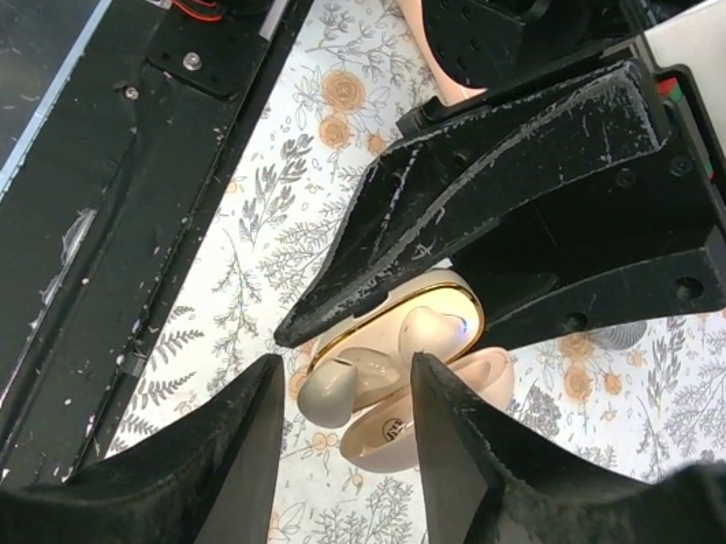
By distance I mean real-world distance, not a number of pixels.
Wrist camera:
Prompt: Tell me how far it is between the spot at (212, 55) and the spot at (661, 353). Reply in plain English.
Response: Roughly 489 millimetres.

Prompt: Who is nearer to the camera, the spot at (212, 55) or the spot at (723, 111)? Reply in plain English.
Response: It's the spot at (723, 111).

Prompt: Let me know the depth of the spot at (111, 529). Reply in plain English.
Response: It's about 44 millimetres away.

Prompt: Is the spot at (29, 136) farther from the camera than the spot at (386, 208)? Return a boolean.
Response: true

